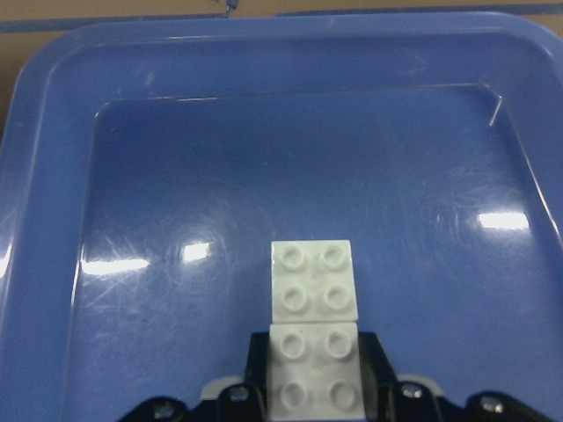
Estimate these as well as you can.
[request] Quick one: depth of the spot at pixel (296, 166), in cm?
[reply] 20.3 centimeters, roughly.
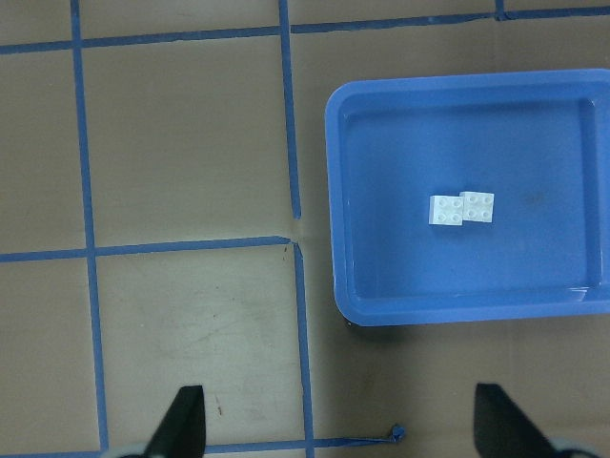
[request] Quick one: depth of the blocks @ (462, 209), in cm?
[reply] 49.1 centimeters, roughly.
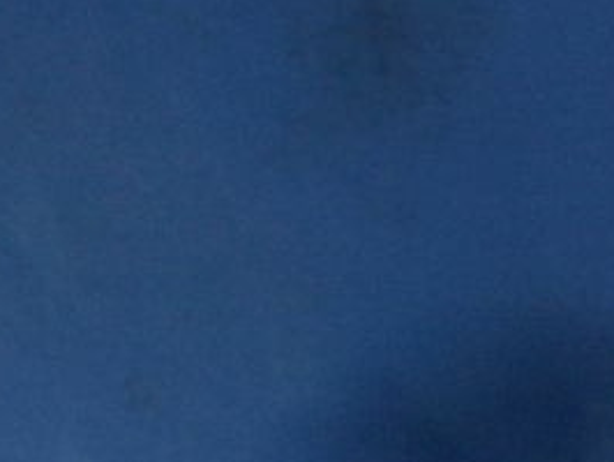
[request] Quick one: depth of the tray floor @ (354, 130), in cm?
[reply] 15.5 centimeters, roughly.
